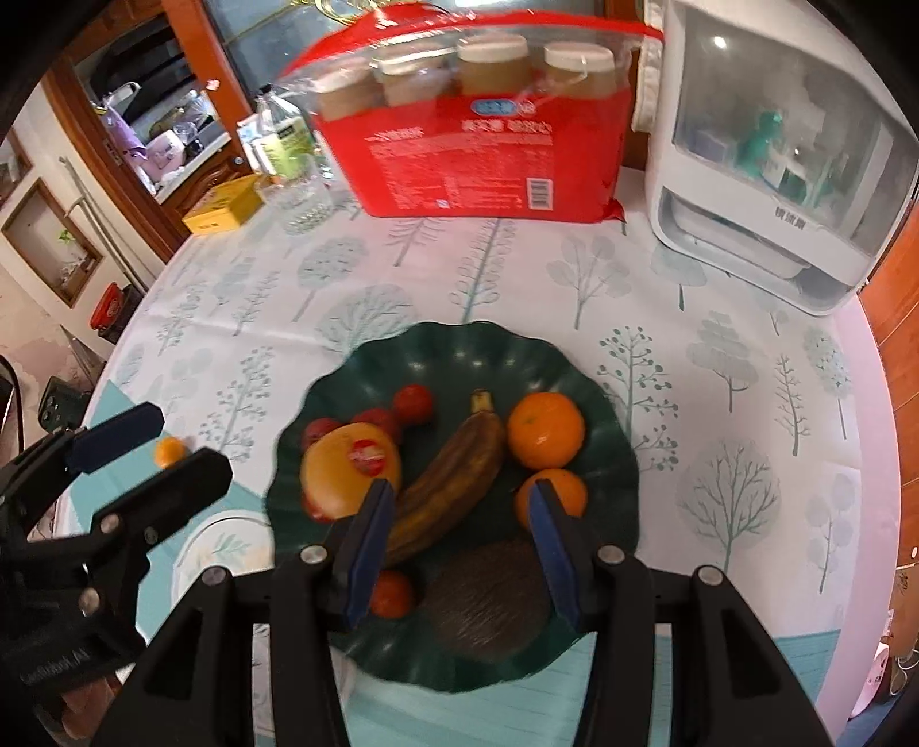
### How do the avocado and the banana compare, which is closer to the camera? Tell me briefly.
It's the avocado.

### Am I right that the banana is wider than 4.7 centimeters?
No

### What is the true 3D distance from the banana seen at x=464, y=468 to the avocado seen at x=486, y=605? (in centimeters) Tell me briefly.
I get 7.4 centimeters.

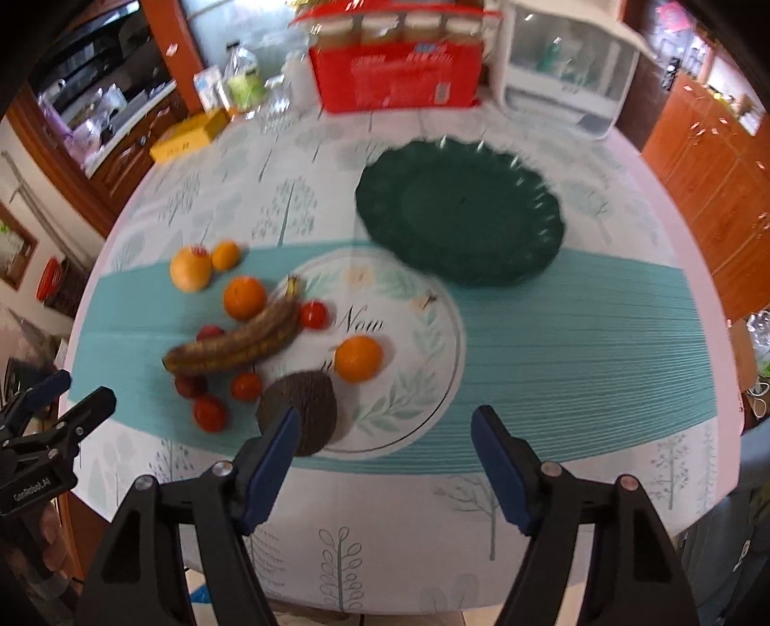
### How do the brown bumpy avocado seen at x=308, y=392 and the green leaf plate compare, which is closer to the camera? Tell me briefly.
It's the brown bumpy avocado.

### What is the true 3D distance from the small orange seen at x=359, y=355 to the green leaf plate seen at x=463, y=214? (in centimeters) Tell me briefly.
I get 20.2 centimeters.

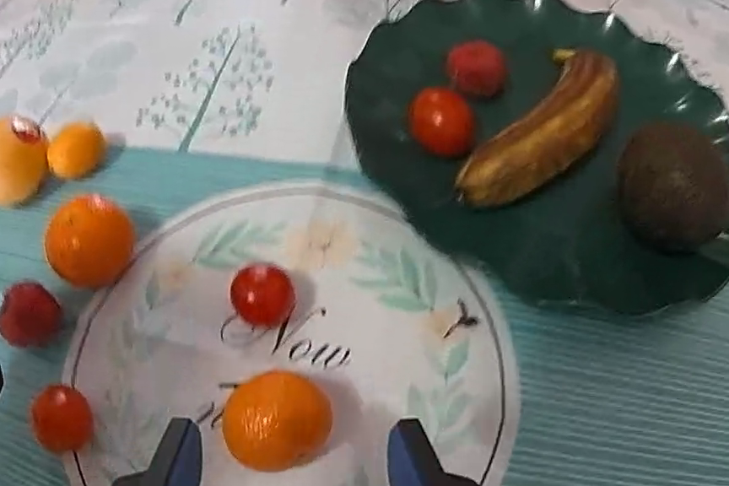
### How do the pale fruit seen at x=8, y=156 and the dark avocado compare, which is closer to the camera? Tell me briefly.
It's the dark avocado.

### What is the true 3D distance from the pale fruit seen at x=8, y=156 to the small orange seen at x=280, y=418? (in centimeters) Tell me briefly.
I get 21.7 centimeters.

